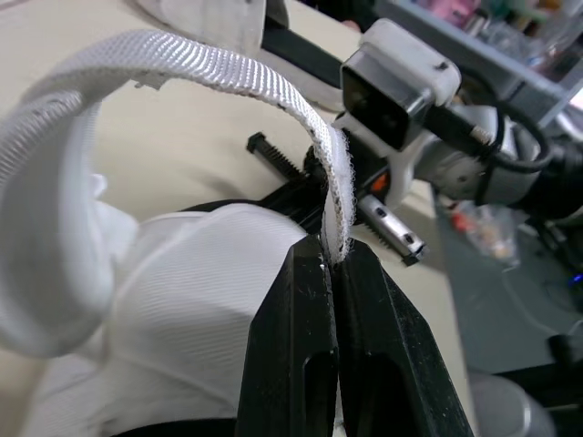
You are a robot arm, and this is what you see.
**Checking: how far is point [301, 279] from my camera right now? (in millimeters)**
69

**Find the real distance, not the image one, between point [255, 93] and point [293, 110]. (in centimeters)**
0.8

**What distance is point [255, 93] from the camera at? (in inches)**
2.5

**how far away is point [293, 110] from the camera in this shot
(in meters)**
0.066

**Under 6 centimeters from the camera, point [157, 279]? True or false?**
False.

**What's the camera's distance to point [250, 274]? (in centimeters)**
12.3

